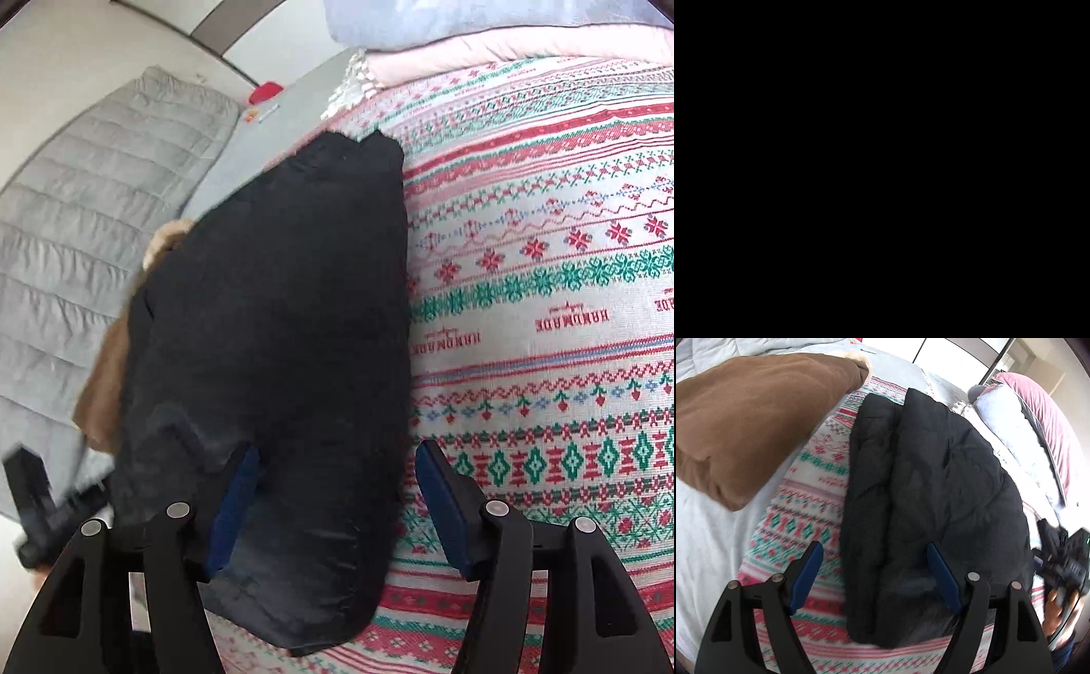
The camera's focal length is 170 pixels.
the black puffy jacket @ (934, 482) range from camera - 12.9 cm
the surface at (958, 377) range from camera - 146.3 cm
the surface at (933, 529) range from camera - 11.7 cm
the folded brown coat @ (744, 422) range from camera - 12.1 cm
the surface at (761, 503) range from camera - 16.0 cm
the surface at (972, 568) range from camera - 11.0 cm
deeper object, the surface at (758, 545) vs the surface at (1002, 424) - The surface at (1002, 424)
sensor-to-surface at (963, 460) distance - 15.0 cm
